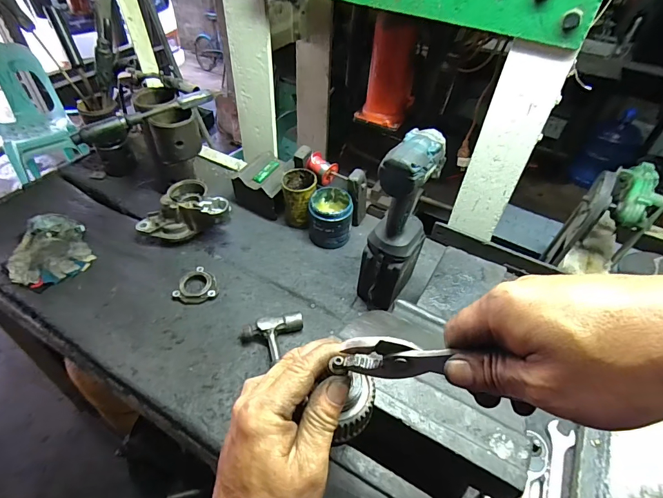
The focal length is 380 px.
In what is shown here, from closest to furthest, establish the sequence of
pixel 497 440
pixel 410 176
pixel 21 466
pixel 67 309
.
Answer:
pixel 497 440
pixel 410 176
pixel 67 309
pixel 21 466

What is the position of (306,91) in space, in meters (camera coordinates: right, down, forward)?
(-0.086, -0.534, 1.299)

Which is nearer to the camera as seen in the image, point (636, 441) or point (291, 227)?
point (636, 441)

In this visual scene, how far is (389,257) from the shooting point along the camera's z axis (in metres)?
0.640

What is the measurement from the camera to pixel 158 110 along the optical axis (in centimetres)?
75.0

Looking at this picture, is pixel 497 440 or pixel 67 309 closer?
pixel 497 440

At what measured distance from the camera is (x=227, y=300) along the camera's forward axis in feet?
2.433

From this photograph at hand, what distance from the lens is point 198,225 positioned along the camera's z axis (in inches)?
32.02

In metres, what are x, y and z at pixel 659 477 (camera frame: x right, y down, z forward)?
(0.446, 0.311, 0.521)

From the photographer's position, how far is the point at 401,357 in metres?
0.248

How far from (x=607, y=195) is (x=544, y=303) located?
0.748 meters

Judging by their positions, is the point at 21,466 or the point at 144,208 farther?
the point at 21,466

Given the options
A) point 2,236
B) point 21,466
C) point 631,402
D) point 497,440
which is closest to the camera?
point 631,402

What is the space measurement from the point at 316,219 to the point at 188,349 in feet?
1.126

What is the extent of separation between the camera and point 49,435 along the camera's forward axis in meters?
1.322

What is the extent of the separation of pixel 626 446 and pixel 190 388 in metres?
0.655

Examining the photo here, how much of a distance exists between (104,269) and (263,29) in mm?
645

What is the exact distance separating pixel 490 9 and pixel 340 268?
528 mm

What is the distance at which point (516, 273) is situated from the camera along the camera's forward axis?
0.775 meters

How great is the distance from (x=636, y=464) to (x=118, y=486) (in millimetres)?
1362

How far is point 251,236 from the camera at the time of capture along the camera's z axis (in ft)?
2.798

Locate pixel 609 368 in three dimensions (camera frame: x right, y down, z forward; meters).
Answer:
(0.117, 0.050, 0.162)

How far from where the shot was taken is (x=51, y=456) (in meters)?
1.315
